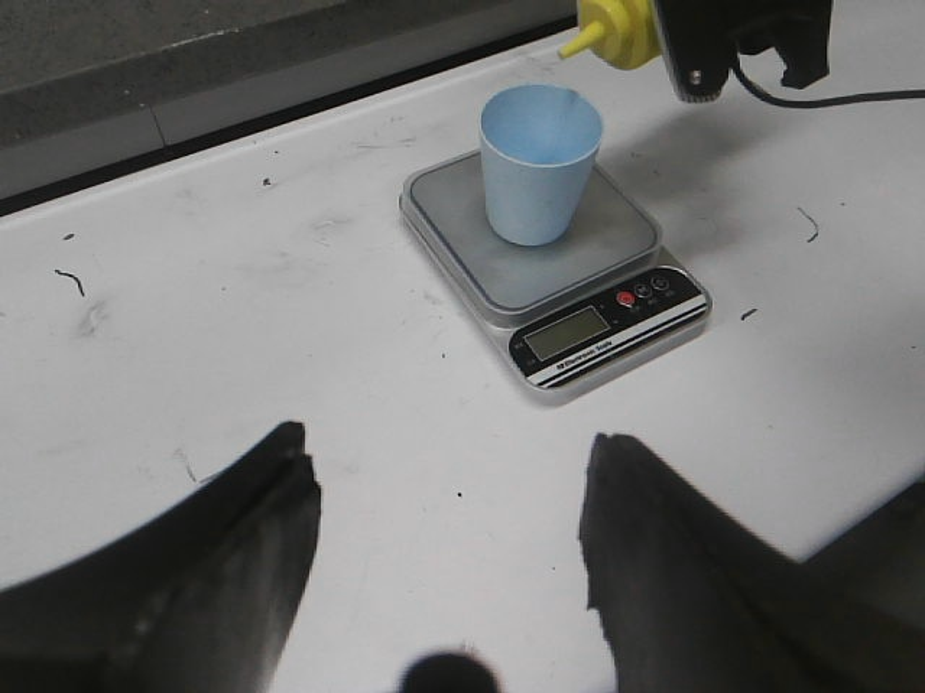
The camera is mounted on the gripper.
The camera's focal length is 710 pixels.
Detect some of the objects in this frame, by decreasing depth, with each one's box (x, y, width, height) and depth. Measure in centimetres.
light blue cup: [480, 84, 123, 161], 46.8 cm
silver digital kitchen scale: [400, 152, 311, 251], 46.2 cm

